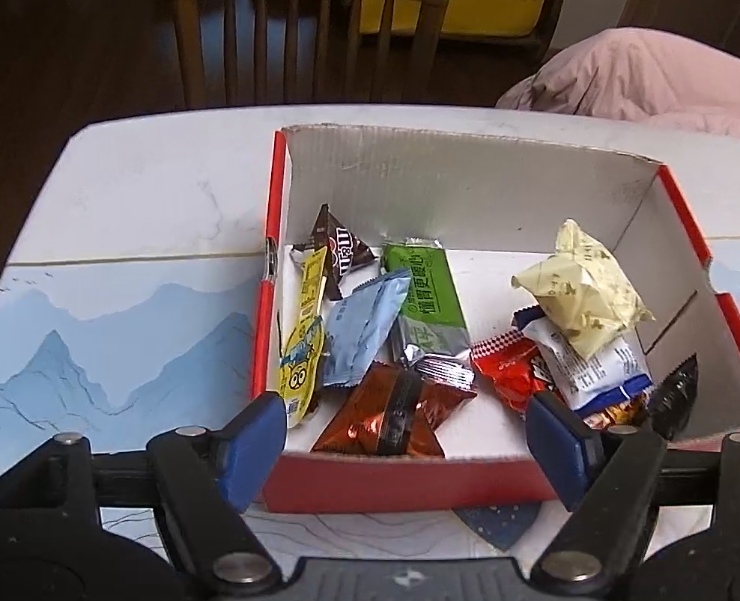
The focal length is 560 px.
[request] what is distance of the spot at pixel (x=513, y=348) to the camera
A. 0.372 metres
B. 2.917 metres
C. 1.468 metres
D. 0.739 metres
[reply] A. 0.372 metres
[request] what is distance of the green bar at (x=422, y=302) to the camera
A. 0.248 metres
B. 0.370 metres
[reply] B. 0.370 metres
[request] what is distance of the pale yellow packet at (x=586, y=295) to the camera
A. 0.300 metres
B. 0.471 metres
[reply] A. 0.300 metres
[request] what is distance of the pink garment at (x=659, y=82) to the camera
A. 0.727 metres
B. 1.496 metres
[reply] A. 0.727 metres
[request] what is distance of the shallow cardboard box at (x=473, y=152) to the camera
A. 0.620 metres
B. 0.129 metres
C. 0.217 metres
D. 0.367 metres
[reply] D. 0.367 metres
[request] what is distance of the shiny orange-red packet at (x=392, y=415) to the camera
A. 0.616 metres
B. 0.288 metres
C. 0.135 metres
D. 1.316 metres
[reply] B. 0.288 metres
